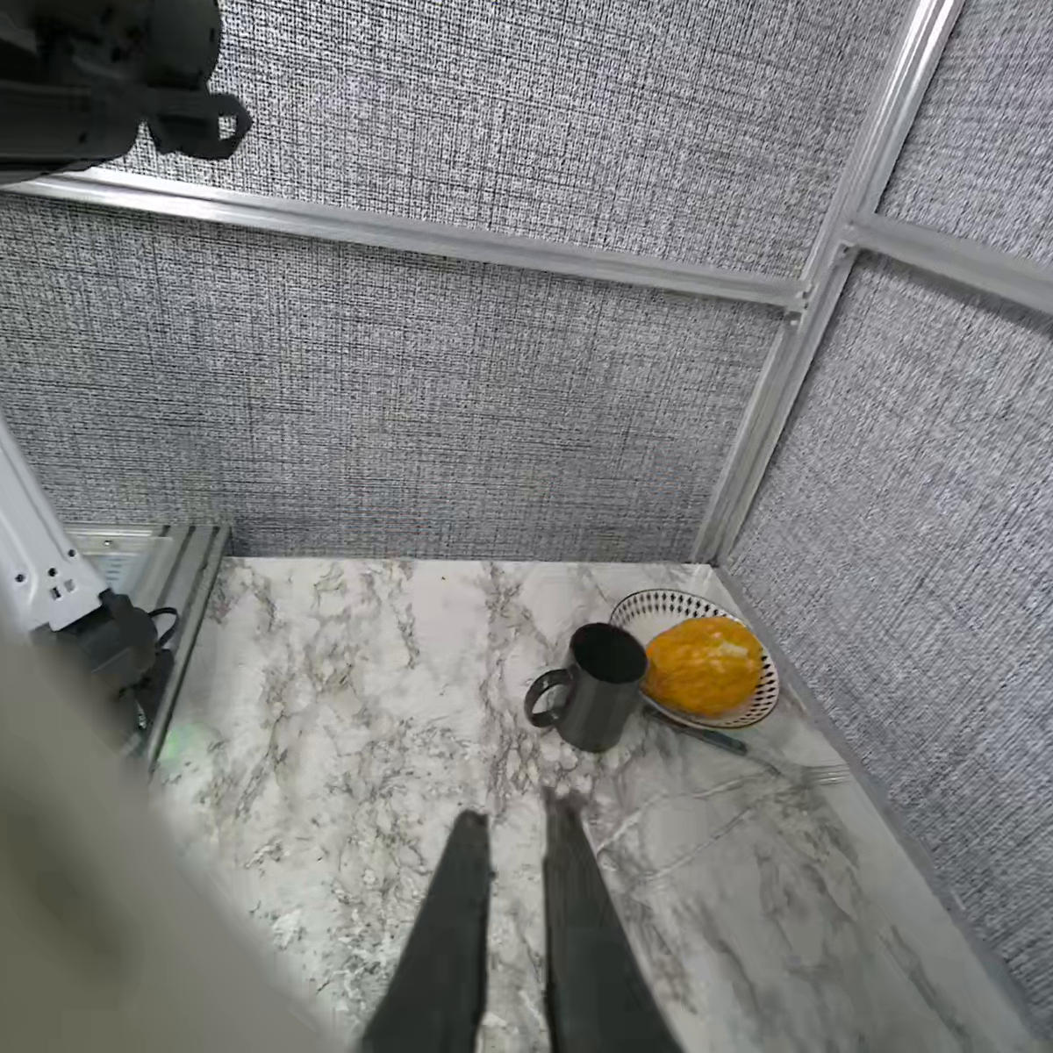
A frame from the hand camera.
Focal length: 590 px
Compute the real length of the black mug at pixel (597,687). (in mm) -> Estimated 123mm.
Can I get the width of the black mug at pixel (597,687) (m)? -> 0.085m, roughly.
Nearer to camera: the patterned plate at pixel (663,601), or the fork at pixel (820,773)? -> The fork is closest.
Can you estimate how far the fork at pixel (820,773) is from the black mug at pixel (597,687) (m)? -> 0.288m
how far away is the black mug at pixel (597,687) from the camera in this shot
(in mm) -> Estimated at 569mm.
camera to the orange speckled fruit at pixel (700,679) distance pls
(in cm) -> It's 64.5cm away.
